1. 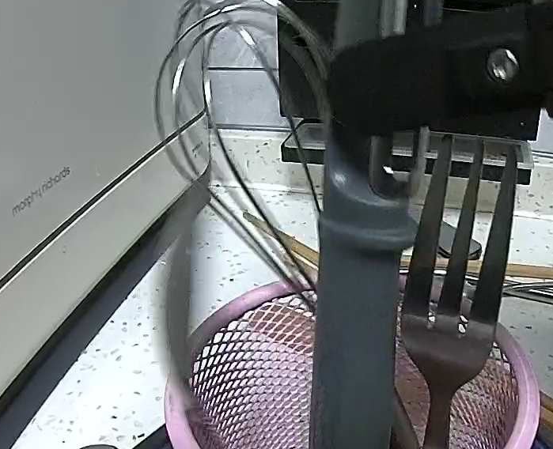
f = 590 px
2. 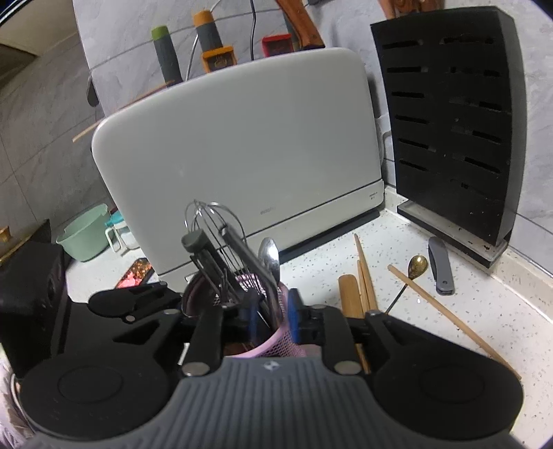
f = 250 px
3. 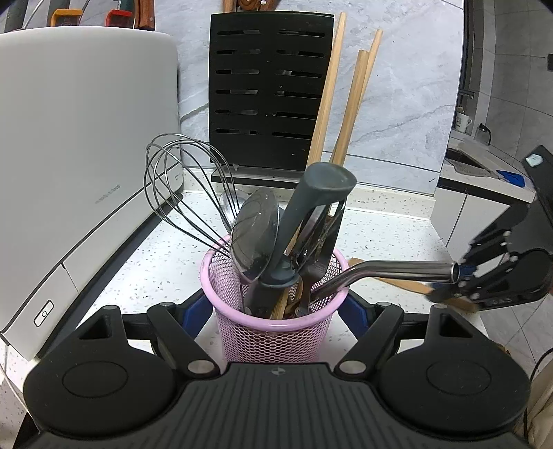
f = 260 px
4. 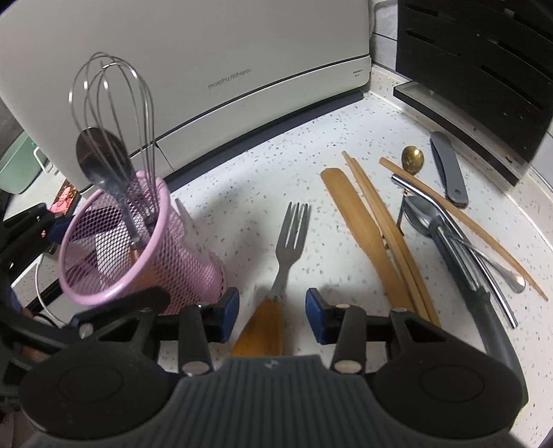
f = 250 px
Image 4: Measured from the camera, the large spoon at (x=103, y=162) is 11.5 centimeters away.
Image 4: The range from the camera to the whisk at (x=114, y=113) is 17.6 centimeters.
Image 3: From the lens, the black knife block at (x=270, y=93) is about 27.4 centimeters away.
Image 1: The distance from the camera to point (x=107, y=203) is 28.7 centimeters.
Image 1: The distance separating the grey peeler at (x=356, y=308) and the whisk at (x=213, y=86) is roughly 31.1 centimeters.
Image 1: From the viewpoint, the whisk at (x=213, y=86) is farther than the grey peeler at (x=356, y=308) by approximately 28.6 centimeters.
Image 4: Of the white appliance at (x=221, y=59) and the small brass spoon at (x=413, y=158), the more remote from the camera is the small brass spoon.
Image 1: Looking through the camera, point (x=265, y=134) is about 38.9 centimeters away.
